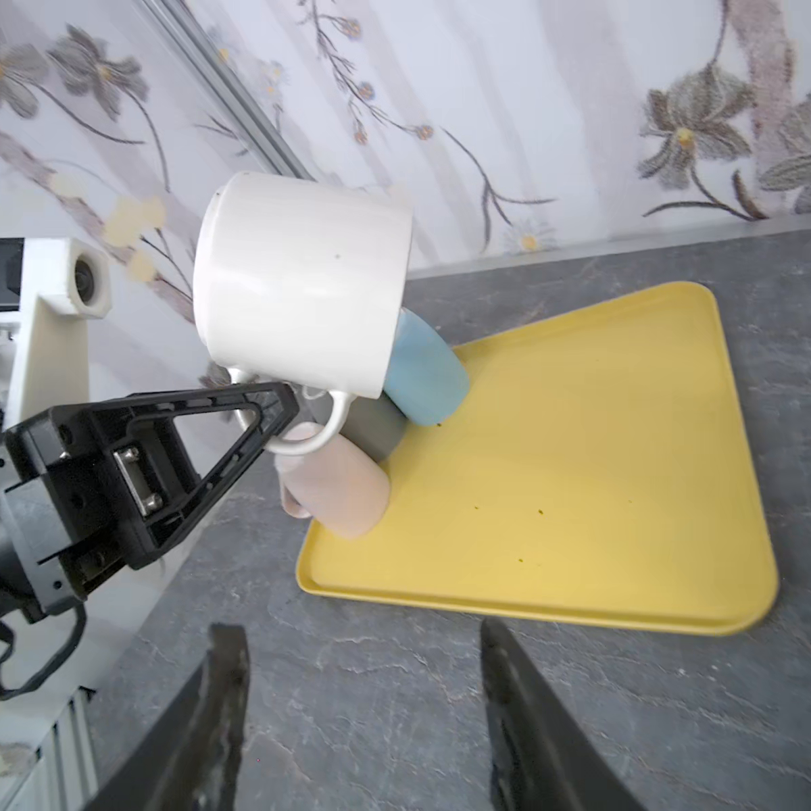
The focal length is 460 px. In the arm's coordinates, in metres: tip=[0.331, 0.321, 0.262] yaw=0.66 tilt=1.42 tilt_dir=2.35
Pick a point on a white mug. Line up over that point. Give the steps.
White mug: at (301, 282)
Where the gripper would land: below the image
Offset right in the image ≈ -0.003 m
Offset up in the image ≈ 0.118 m
Image right, in the arm's axes = (cos(yaw), sin(yaw)) = (cos(0.66), sin(0.66)) = (0.790, 0.613)
Image up, in the arm's axes = (-sin(yaw), cos(yaw)) = (-0.613, 0.790)
Move = offset right × image right + offset up × image up = -0.003 × (0.790, 0.613) + 0.118 × (-0.613, 0.790) = (-0.075, 0.091) m
New position = tip + move = (0.331, 0.321) + (-0.075, 0.091) = (0.256, 0.412) m
Distance to move = √((-0.075)² + 0.091²) = 0.118 m
Lined up already (within 0.02 m)? 0.118 ≥ 0.02, so no
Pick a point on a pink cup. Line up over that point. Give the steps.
Pink cup: at (338, 491)
Where the gripper would land: below the image
Offset right in the image ≈ -0.160 m
Offset up in the image ≈ 0.243 m
Image right, in the arm's axes = (cos(yaw), sin(yaw)) = (cos(0.66), sin(0.66)) = (0.790, 0.613)
Image up, in the arm's axes = (-sin(yaw), cos(yaw)) = (-0.613, 0.790)
Move = offset right × image right + offset up × image up = -0.160 × (0.790, 0.613) + 0.243 × (-0.613, 0.790) = (-0.275, 0.094) m
New position = tip + move = (0.331, 0.321) + (-0.275, 0.094) = (0.056, 0.415) m
Distance to move = √((-0.275)² + 0.094²) = 0.291 m
Lined up already (within 0.02 m)? 0.291 ≥ 0.02, so no
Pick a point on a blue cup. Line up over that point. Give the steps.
Blue cup: at (426, 380)
Where the gripper would land: below the image
Offset right in the image ≈ -0.053 m
Offset up in the image ≈ 0.322 m
Image right, in the arm's axes = (cos(yaw), sin(yaw)) = (cos(0.66), sin(0.66)) = (0.790, 0.613)
Image up, in the arm's axes = (-sin(yaw), cos(yaw)) = (-0.613, 0.790)
Move = offset right × image right + offset up × image up = -0.053 × (0.790, 0.613) + 0.322 × (-0.613, 0.790) = (-0.239, 0.222) m
New position = tip + move = (0.331, 0.321) + (-0.239, 0.222) = (0.092, 0.543) m
Distance to move = √((-0.239)² + 0.222²) = 0.326 m
Lined up already (within 0.02 m)? 0.326 ≥ 0.02, so no
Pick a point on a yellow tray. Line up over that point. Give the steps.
Yellow tray: at (612, 491)
Where the gripper would land: below the image
Offset right in the image ≈ 0.048 m
Offset up in the image ≈ 0.174 m
Image right, in the arm's axes = (cos(yaw), sin(yaw)) = (cos(0.66), sin(0.66)) = (0.790, 0.613)
Image up, in the arm's axes = (-sin(yaw), cos(yaw)) = (-0.613, 0.790)
Move = offset right × image right + offset up × image up = 0.048 × (0.790, 0.613) + 0.174 × (-0.613, 0.790) = (-0.069, 0.167) m
New position = tip + move = (0.331, 0.321) + (-0.069, 0.167) = (0.262, 0.488) m
Distance to move = √((-0.069)² + 0.167²) = 0.181 m
Lined up already (within 0.02 m)? 0.181 ≥ 0.02, so no
